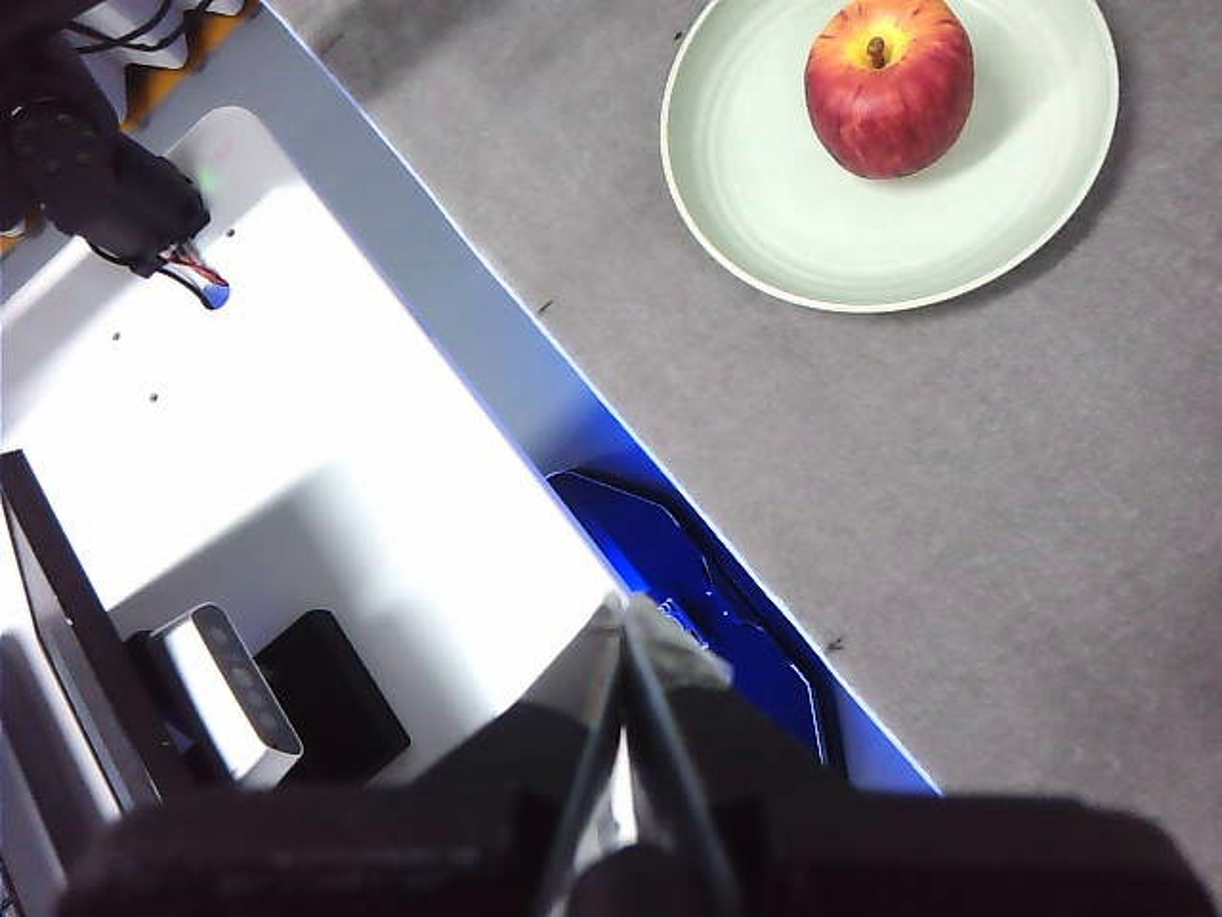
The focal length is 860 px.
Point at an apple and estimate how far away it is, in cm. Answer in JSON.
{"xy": [888, 86], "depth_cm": 34.7}
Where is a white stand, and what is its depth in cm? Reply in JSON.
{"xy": [289, 497], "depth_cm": 46.1}
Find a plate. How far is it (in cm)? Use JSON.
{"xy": [764, 191], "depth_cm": 42.6}
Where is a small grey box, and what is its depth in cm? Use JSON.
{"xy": [226, 694], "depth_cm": 32.2}
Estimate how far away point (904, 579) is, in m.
0.38
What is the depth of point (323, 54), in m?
0.51
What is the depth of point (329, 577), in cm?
44.7
